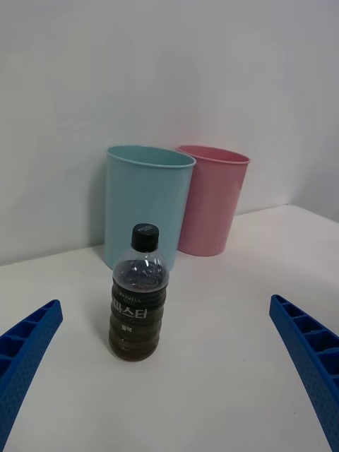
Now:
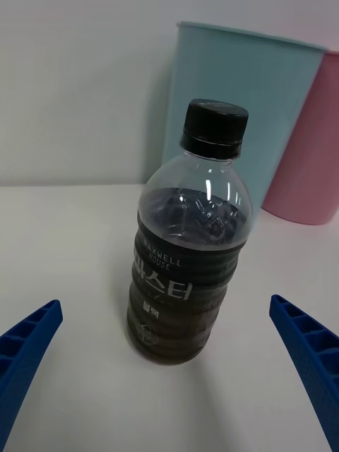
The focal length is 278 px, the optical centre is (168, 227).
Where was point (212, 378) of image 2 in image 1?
[164, 361]
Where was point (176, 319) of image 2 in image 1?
[140, 330]
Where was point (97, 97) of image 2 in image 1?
[51, 195]
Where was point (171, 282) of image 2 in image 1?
[136, 310]
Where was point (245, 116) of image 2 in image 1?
[157, 233]
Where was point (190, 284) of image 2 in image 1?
[145, 309]
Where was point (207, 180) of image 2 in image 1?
[145, 260]
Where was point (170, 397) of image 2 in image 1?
[144, 375]
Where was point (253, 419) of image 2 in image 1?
[189, 373]
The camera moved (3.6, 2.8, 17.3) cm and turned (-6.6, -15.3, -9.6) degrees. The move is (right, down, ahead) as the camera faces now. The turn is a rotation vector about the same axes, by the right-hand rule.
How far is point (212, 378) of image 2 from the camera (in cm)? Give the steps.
In image 1: (164, 361)
Lens distortion: small
With the camera's turn undone = (164, 361) rotated by (6.6, 15.3, 9.6) degrees = (218, 330)
Disparity in y = 330 − 378 = -48 px
Pixels from centre = 330 − 227 = 103 px
Depth = (focal length × move down − pixels from centre × move ahead) ÷ disparity = (278 × 2.8 − 103 × 17.3) ÷ (-48) = (778.4 − 1781.9) ÷ (-48) = -1003.5 ÷ (-48) = 20.9 cm
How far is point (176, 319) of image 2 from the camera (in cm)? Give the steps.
In image 1: (140, 330)
Lens distortion: small
With the camera's turn undone = (140, 330) rotated by (6.6, 15.3, 9.6) degrees = (200, 295)
Disparity in x = 200 − 176 = 24 px
Pixels from centre = 200 − 168 = 32 px
Depth = (focal length × move right − pixels from centre × move ahead) ÷ disparity = (278 × 3.6 − 32 × 17.3) ÷ 24 = (1000.8 − 553.6) ÷ 24 = 447.2 ÷ 24 = 18.6 cm
